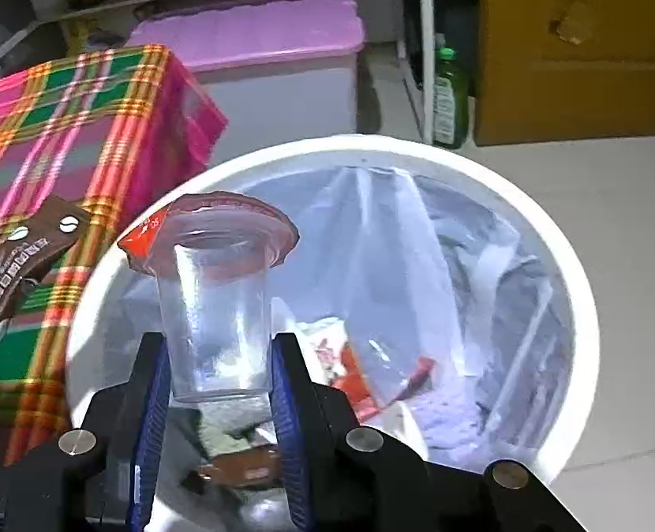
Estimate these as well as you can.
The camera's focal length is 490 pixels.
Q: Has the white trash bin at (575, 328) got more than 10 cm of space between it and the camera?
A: Yep
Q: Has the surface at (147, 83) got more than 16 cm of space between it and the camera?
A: Yep
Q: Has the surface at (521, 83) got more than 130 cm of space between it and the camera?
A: Nope
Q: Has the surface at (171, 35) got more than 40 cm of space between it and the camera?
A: Yep
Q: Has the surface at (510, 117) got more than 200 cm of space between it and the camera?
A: Nope
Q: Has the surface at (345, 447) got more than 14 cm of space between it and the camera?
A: Nope
